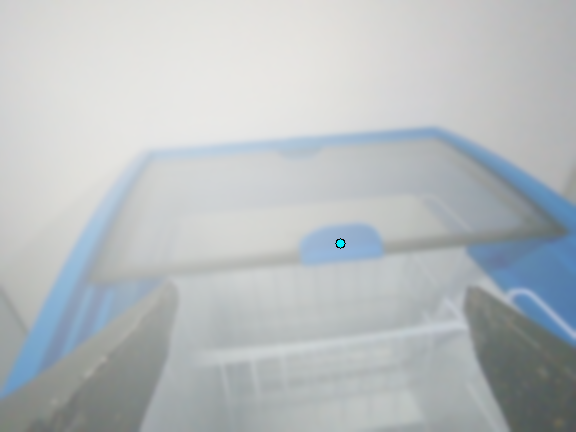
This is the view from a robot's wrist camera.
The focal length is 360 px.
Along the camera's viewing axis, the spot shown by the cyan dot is 33.7 cm out.
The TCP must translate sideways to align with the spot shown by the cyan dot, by 4.1 cm right.
